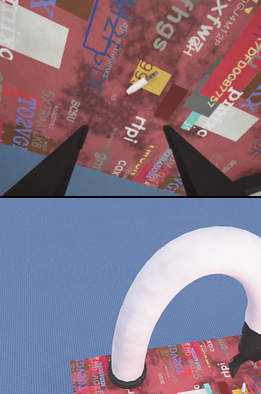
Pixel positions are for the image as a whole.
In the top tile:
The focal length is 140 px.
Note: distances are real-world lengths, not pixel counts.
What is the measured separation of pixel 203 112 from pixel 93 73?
0.428 feet

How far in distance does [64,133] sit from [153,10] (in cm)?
16.6

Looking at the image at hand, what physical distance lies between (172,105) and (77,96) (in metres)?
0.11

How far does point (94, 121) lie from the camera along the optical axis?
0.553 feet

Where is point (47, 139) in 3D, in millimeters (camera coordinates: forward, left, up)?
(180, 106, -52)

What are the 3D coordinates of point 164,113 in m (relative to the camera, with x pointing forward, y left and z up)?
(0.164, -0.039, -0.018)

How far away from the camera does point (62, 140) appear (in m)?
0.18

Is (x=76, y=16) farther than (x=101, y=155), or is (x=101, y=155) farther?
(x=101, y=155)

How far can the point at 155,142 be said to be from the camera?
0.604 ft

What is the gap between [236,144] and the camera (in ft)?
0.61

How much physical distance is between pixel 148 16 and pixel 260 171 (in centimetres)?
26.8

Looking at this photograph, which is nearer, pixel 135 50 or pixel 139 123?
pixel 135 50

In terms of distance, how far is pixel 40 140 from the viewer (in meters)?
0.18

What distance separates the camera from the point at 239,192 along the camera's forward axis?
6.7cm

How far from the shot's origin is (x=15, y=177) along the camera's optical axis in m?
1.43

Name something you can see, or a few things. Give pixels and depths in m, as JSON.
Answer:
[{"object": "plug", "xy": [141, 83], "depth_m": 0.140}]

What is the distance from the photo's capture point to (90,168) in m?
0.20

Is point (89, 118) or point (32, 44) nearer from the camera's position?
point (32, 44)
